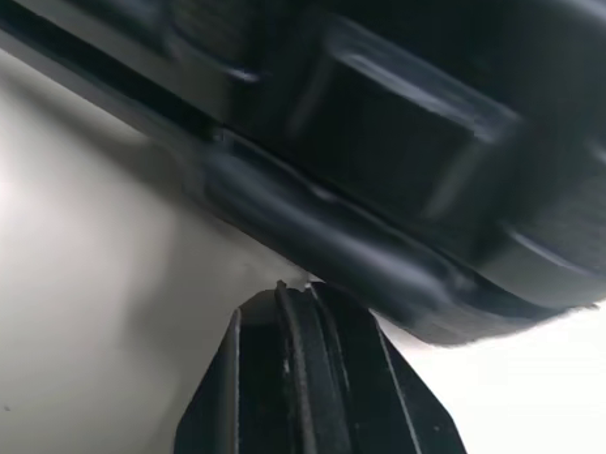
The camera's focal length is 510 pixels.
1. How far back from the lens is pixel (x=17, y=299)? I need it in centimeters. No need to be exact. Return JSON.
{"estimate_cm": 9}
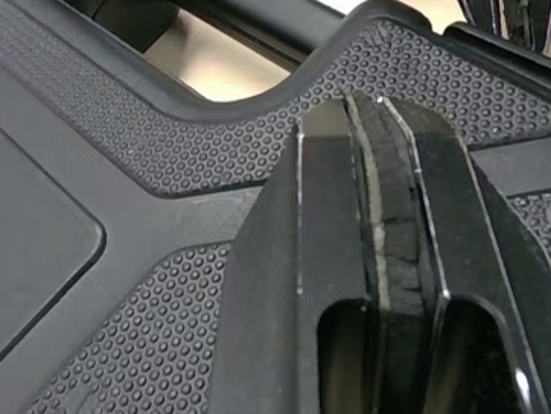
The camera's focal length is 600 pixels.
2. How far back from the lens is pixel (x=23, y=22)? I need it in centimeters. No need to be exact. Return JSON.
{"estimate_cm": 15}
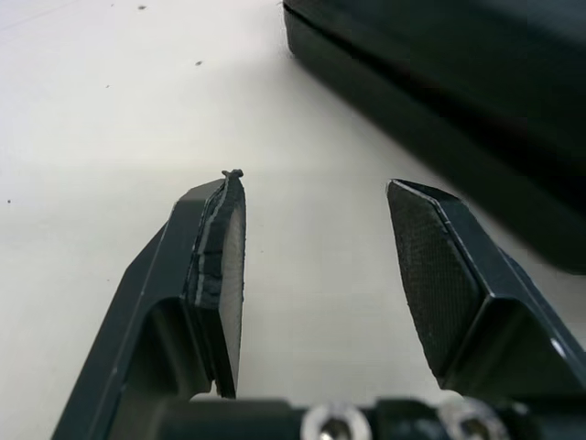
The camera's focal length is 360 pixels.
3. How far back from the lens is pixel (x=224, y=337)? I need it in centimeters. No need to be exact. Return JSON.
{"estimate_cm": 6}
